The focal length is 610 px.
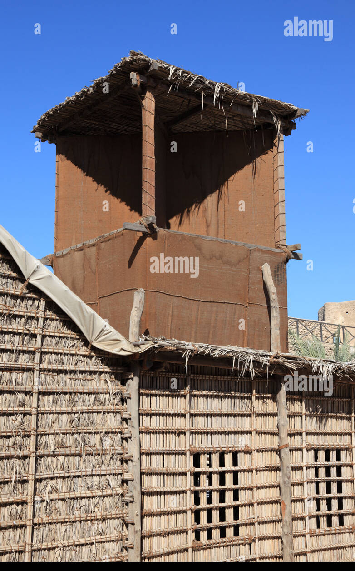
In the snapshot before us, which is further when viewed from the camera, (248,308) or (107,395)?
(248,308)

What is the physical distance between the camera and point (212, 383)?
7457 millimetres

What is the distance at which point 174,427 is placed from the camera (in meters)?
6.95

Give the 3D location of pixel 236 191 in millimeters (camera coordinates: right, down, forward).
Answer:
(892, -1429, 9304)

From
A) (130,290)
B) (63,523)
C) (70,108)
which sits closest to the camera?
(63,523)

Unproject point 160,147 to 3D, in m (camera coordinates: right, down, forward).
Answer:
(-0.26, -2.08, 9.29)

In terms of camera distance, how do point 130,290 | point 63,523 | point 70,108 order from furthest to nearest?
point 70,108 → point 130,290 → point 63,523

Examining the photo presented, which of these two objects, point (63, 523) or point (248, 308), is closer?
point (63, 523)

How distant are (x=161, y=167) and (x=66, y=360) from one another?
4.09 meters

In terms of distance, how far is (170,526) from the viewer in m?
6.71

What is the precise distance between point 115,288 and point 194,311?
1.05 meters

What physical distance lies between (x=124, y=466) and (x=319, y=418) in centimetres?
330

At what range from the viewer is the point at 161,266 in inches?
293

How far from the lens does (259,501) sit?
7597 mm

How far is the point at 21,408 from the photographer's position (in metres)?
5.95

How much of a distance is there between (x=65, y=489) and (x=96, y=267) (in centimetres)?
299

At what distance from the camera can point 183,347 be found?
679 cm

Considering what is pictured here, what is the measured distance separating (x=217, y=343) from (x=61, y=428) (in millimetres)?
2538

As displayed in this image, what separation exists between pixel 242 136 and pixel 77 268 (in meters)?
3.26

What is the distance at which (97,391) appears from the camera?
6.51 m

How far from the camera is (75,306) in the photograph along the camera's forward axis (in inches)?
253

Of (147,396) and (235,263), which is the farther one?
(235,263)

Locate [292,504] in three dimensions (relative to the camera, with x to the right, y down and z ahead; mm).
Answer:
(1488, 2837, 7954)
